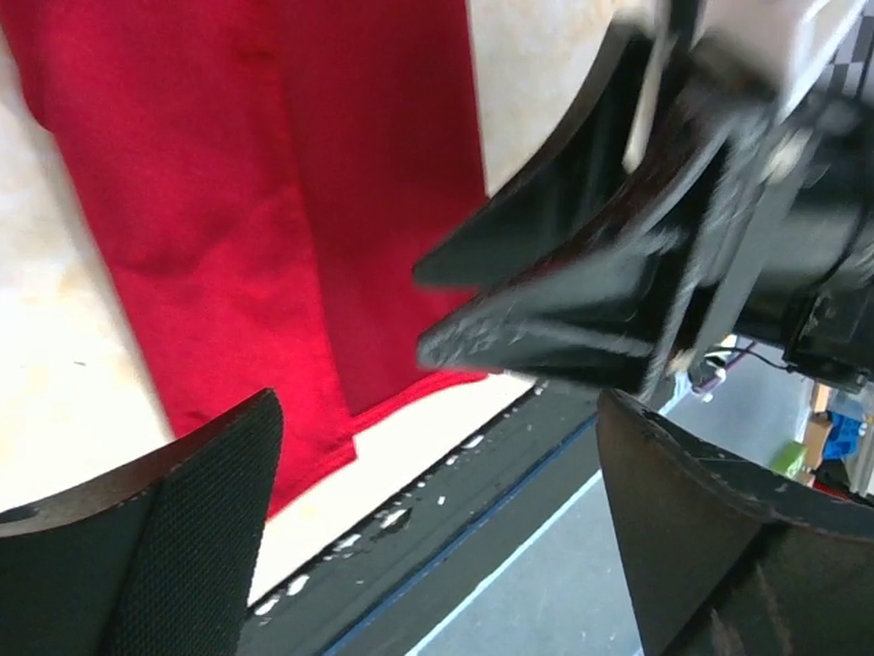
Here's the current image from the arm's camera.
Work out how far left or right the red cloth near (262, 123) is from the claw.
(A) 6.3 centimeters to the right (B) 6.3 centimeters to the left
(B) 6.3 centimeters to the left
The red cloth near (262, 123): still ahead of the fingertips after they advance 5 centimeters in the direction they face?
(A) Yes (B) No
(A) Yes
